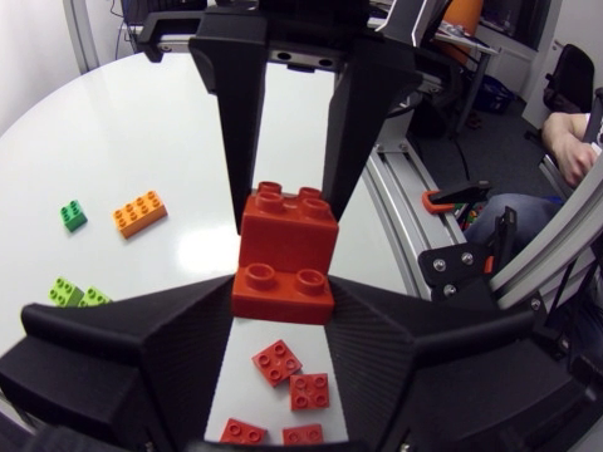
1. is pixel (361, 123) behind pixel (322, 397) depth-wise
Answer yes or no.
No.
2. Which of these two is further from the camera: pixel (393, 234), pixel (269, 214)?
Pixel (393, 234).
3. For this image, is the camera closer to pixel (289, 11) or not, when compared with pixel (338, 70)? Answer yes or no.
Yes.
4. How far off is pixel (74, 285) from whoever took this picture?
231mm.
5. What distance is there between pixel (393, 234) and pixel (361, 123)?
234mm.
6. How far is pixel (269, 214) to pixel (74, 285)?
279mm.
